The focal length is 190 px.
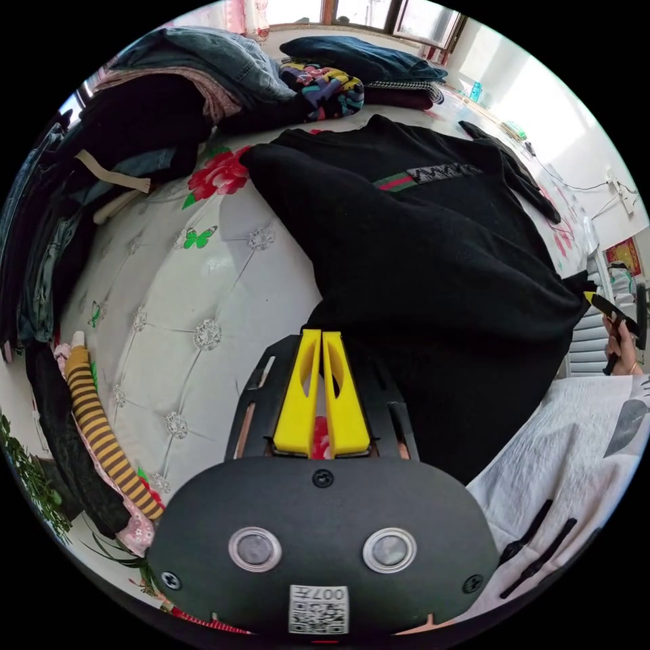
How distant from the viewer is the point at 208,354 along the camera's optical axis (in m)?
0.181

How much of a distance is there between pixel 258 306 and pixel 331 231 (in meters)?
0.106

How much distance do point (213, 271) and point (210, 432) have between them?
0.606 feet

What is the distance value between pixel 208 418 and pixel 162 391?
0.239 feet

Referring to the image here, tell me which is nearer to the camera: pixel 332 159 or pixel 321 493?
pixel 321 493

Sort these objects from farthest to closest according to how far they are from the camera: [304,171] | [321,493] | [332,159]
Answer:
[332,159] > [304,171] > [321,493]

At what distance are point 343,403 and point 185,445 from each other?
8.82 inches

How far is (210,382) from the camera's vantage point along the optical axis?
17.7 cm

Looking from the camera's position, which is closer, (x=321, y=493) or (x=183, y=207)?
(x=321, y=493)

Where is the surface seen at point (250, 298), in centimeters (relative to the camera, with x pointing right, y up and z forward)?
(-8.2, 3.3, 19.1)

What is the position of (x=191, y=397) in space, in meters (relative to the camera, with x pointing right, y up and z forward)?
(-0.153, -0.076, 0.173)

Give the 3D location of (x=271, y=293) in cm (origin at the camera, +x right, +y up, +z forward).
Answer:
(-5.9, 3.9, 19.3)

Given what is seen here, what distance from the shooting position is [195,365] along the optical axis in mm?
179

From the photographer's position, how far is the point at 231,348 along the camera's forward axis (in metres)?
0.183

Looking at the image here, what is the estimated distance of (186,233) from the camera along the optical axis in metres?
0.200

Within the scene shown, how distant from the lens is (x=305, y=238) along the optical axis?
0.634 feet

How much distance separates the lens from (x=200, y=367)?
0.586 ft

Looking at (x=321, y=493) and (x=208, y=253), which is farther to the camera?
(x=208, y=253)

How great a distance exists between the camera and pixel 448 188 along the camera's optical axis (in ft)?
0.719

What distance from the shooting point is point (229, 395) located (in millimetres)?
177

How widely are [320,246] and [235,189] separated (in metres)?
0.178

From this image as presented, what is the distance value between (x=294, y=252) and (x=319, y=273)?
0.042 metres

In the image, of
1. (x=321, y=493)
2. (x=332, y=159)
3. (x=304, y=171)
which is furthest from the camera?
(x=332, y=159)
